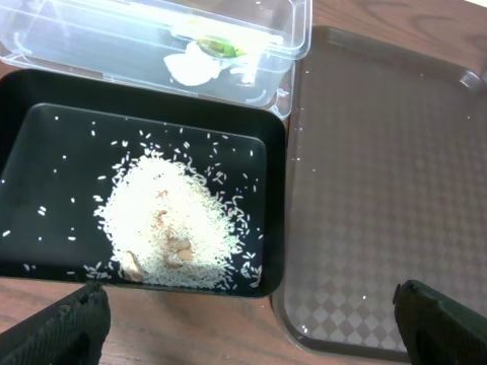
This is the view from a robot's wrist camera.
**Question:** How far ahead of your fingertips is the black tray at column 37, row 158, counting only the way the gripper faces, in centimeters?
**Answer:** Roughly 22.0 centimeters ahead of the tips.

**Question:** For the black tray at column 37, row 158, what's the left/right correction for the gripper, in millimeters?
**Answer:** 203 millimeters to the left, more or less.

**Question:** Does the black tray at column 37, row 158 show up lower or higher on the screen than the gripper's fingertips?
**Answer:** The black tray at column 37, row 158 is higher in the frame.

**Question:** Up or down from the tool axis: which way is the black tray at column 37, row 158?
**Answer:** It's down.

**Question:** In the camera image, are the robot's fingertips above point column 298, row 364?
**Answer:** Yes.

